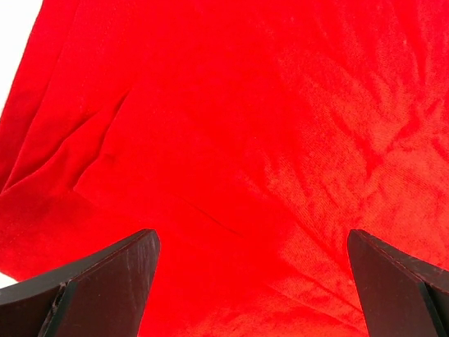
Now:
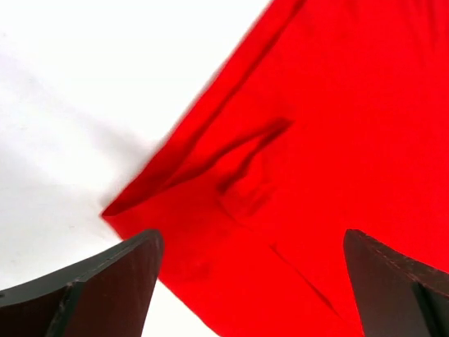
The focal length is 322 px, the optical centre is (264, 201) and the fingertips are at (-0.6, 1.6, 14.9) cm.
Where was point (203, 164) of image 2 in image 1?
[45, 152]
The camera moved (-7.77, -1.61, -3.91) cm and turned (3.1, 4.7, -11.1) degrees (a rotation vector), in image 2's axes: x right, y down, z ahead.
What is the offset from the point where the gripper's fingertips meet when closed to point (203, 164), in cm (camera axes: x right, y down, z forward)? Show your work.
Match in image 1: (45, 152)
Lens distortion: small
Corrected for the turn = (45, 152) rotated by (-3.1, -4.7, 11.1) degrees = (20, 121)
Parallax in x = 20 - 203 = -183 px
Pixels from centre = 20 - 264 = -244 px
Depth = (focal length · move right - pixels from centre · move ahead) / parallax = (322 · (-7.77) - (-244) · (-3.91)) / (-183) = (-2501.94 - 954.04) / (-183) = -3455.98 / (-183) = 18.9 cm
Right of the camera = (x - centre x) · depth / focal length = (203 - 264) · 18.9 / 322 = -3.6 cm
Down from the camera = (y - centre y) · depth / focal length = (164 - 201) · 18.9 / 322 = -2.2 cm
From the fingertips = (right, down, depth) - fingertips = (-3.6, -2.2, 18.9) - (-0.6, 1.6, 14.9) = (-3.0, -3.8, 4.0) cm
Between the fingers? no
